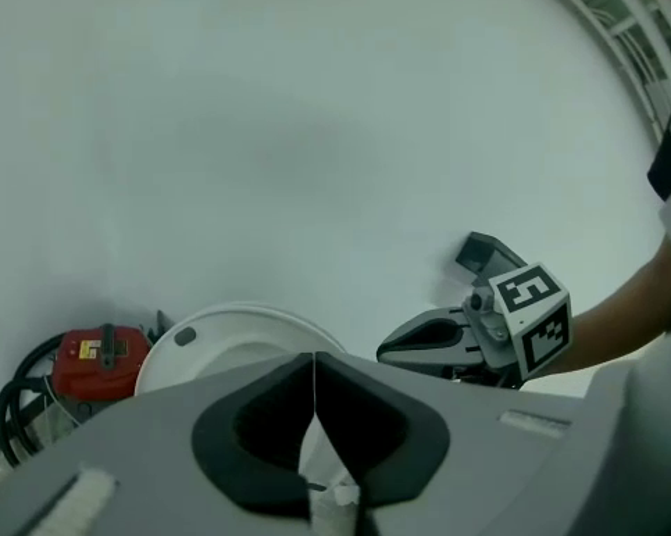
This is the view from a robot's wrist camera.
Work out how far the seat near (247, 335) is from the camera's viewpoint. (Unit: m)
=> It's about 0.27 m away.
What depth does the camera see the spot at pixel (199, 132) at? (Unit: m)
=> The spot at pixel (199, 132) sits about 0.46 m away.
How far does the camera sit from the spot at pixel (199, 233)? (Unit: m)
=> 0.55 m, roughly.
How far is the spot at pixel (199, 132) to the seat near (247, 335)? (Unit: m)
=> Roughly 0.59 m in a straight line.
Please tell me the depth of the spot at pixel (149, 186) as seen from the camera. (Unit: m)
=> Roughly 0.50 m from the viewpoint.
